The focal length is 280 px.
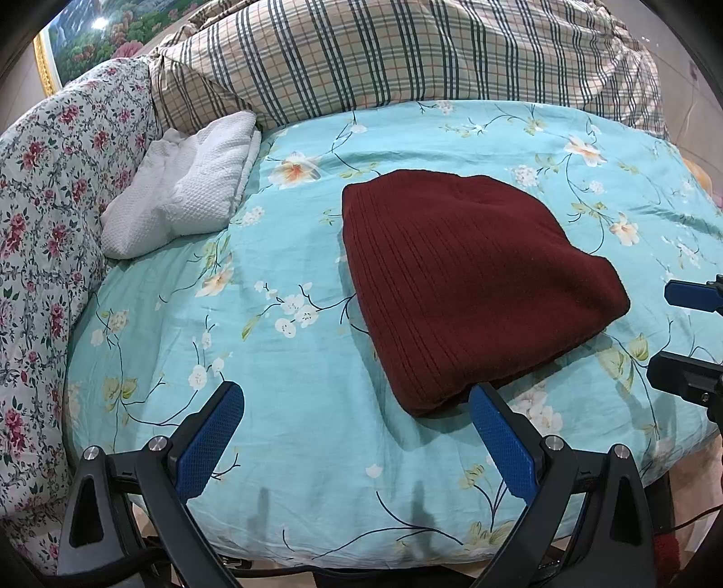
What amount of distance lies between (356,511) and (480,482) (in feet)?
0.30

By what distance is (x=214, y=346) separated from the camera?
263 millimetres

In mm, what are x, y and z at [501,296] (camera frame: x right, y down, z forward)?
(102, -5, 176)

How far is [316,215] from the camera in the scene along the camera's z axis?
0.37 meters

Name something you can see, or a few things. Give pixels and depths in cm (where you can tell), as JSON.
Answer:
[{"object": "plaid pillow", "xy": [384, 54]}, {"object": "white towel", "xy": [185, 186], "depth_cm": 36.7}, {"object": "flowered quilt", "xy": [50, 190]}, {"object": "dark red sweater", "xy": [466, 281], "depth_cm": 18.1}, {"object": "blue flowered bedsheet", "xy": [271, 362], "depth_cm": 24.2}]

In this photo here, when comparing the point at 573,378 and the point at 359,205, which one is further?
the point at 359,205

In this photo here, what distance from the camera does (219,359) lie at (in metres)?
0.25

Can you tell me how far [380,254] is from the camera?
0.703ft

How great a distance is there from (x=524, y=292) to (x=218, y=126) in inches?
24.78

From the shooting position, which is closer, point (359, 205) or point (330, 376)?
point (330, 376)

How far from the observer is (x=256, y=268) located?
31.8 cm

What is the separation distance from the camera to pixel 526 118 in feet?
1.38

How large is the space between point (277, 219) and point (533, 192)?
39.1cm

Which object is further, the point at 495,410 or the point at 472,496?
the point at 472,496

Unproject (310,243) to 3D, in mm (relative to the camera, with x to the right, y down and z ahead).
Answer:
(-56, -73, 333)

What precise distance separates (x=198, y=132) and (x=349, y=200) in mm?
492

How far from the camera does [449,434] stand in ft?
0.59

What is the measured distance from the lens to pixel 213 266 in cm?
34.5
